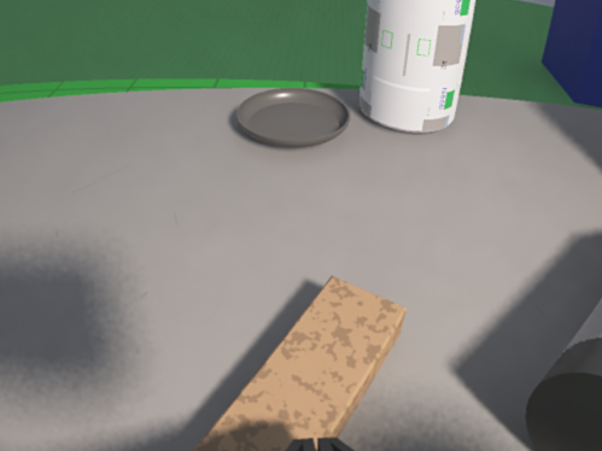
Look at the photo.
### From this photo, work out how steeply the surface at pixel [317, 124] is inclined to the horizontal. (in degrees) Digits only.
0

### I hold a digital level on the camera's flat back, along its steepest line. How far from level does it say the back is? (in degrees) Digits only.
50

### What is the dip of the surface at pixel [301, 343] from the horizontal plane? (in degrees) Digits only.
0

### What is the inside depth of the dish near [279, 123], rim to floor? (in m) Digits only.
0.007

